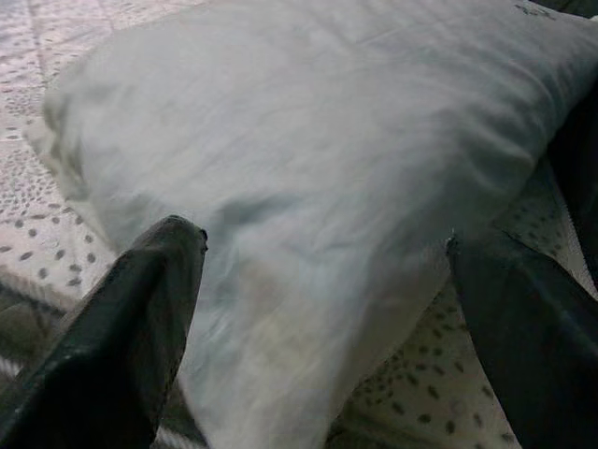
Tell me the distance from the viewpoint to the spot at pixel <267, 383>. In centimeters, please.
The z-distance from the camera to the spot at pixel <267, 383> is 14.3 centimeters.
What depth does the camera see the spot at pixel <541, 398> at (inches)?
Along the camera's viewing axis, the spot at pixel <541, 398> is 2.7 inches out.
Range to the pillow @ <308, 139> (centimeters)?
The z-distance from the camera to the pillow @ <308, 139> is 17.7 centimeters.
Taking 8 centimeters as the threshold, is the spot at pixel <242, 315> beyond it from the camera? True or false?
True.
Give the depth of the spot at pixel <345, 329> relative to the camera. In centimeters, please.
Measured from the camera, the spot at pixel <345, 329> is 14.0 centimeters away.
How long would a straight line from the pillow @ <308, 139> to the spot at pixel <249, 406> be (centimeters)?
A straight line from the pillow @ <308, 139> to the spot at pixel <249, 406> would be 11.5 centimeters long.
